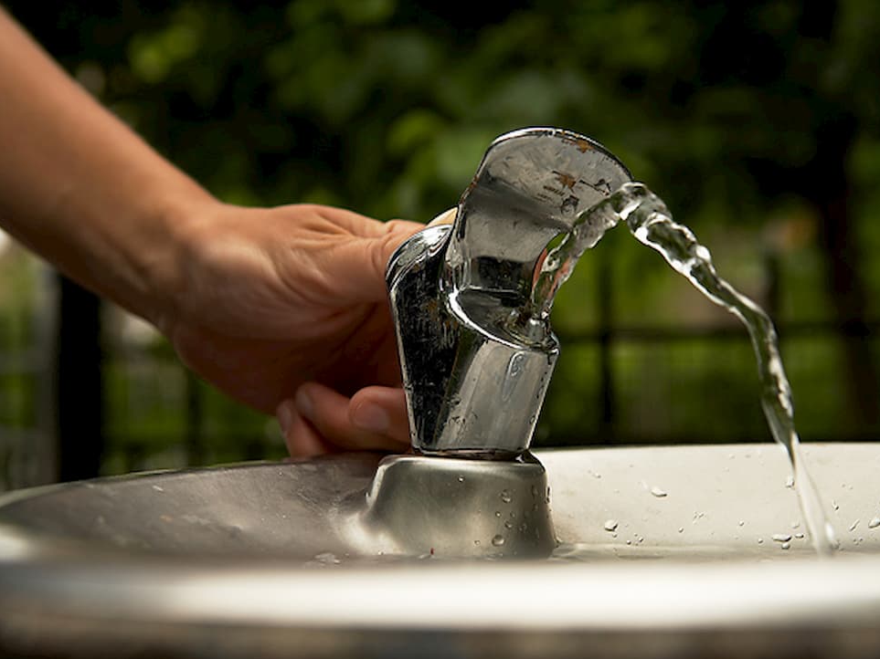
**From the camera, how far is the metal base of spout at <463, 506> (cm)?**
60.7 cm

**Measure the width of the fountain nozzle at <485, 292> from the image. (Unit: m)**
0.058 m

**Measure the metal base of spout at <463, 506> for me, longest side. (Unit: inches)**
2.2 in

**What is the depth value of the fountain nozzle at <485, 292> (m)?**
0.620 m

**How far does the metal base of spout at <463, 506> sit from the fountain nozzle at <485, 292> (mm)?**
67 mm

